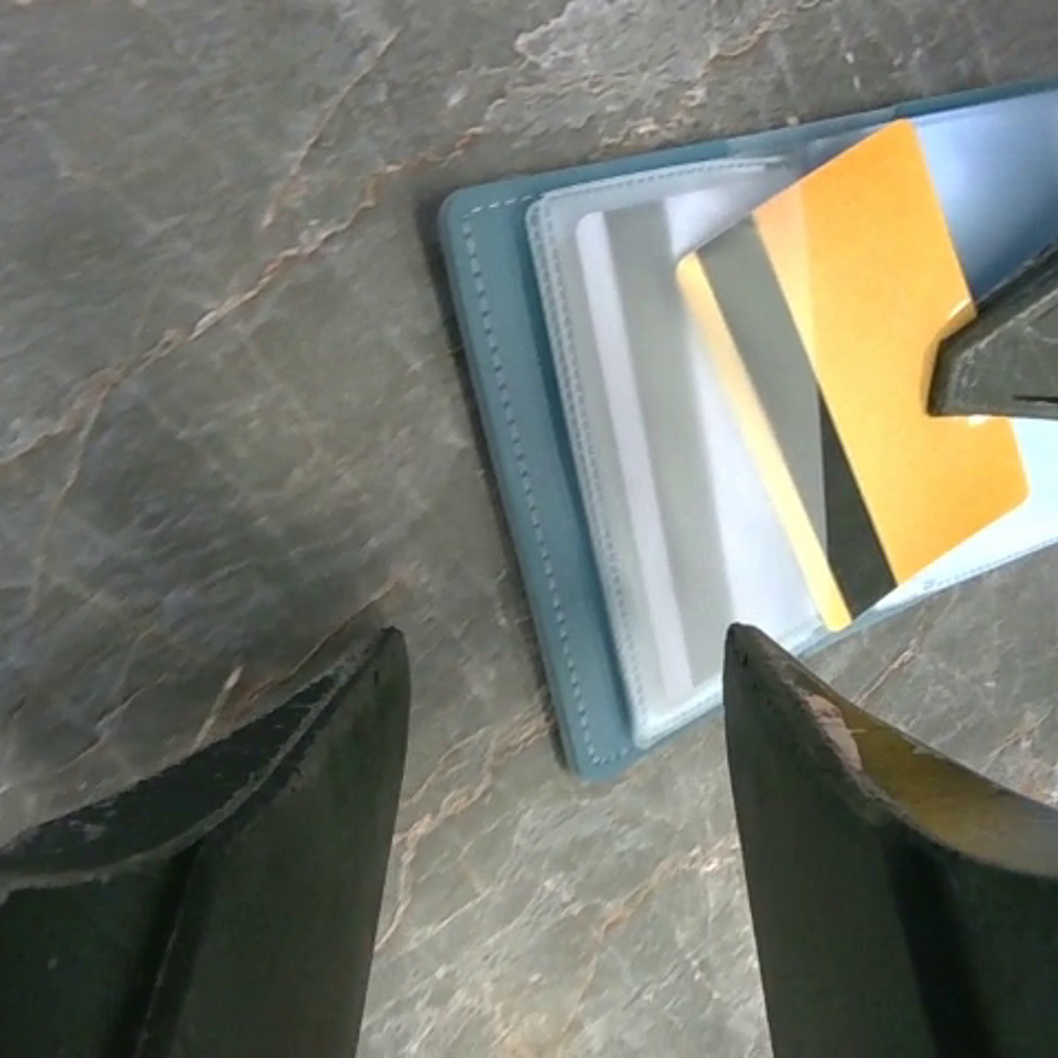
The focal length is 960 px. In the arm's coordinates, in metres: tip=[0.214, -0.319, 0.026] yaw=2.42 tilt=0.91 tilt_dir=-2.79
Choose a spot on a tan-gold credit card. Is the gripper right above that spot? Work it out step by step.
Tan-gold credit card: pixel (823, 287)
Where the gripper would land: (509, 630)
Offset right in the image ≈ 0.056 m
Offset up in the image ≈ 0.060 m
Image right, in the arm's axes = (cos(yaw), sin(yaw)) = (cos(2.42), sin(2.42)) = (-0.751, 0.661)
Image up, in the arm's axes = (-sin(yaw), cos(yaw)) = (-0.661, -0.751)
Move = offset right * image right + offset up * image up = 0.056 * (-0.751, 0.661) + 0.060 * (-0.661, -0.751) = (-0.082, -0.008) m
New position = tip + move = (0.214, -0.319) + (-0.082, -0.008) = (0.132, -0.327) m
Distance to move = sqrt((-0.082)^2 + (-0.008)^2) = 0.082 m
Lined up (within 0.02 m)? 0.082 >= 0.02, so no
